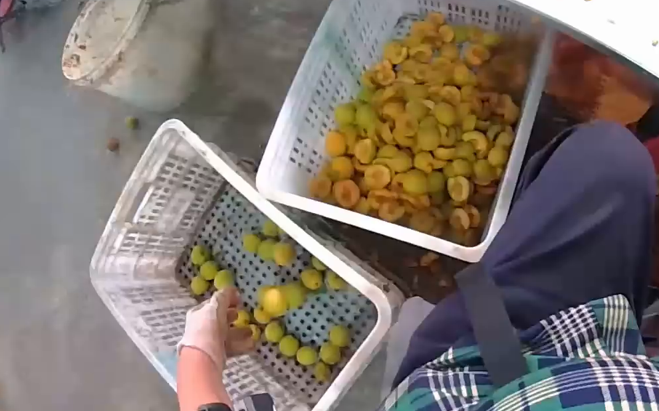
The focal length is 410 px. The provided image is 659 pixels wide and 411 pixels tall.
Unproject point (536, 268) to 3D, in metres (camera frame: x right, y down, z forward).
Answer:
(0.169, 0.050, 0.302)

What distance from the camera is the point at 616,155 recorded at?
11.11 inches

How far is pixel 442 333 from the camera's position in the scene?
0.348 metres

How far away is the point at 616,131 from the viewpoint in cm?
29.9

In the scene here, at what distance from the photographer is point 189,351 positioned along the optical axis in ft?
1.392

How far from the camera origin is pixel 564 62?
552mm

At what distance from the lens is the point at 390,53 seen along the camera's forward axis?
85.9 centimetres

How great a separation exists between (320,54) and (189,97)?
577mm

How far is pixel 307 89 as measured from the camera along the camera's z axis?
0.652m

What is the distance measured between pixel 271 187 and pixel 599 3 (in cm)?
52.2

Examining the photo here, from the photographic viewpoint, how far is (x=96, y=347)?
39.04 inches

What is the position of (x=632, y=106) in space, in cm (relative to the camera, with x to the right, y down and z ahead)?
(57.2, -22.3, 62.9)

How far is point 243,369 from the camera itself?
809 mm

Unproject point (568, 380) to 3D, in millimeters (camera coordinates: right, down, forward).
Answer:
(126, 95, 179)
